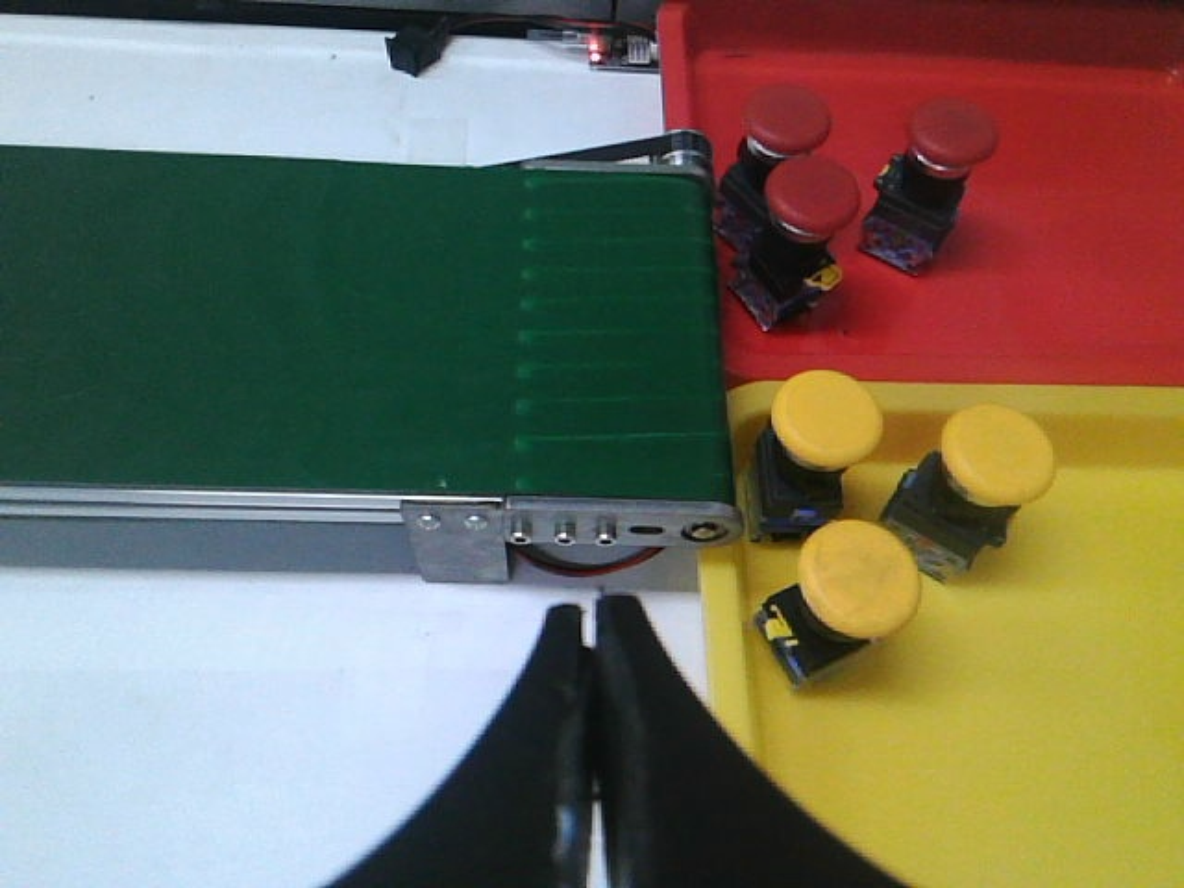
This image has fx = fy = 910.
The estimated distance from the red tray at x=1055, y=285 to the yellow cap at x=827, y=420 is 8 inches.
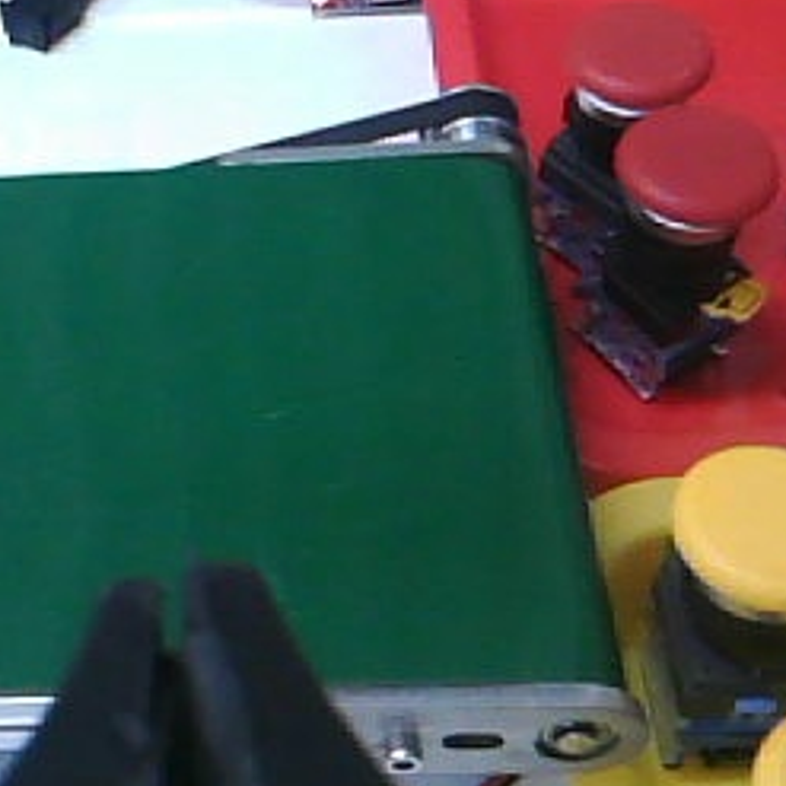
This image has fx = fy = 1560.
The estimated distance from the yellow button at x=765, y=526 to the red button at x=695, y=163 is 4 inches.
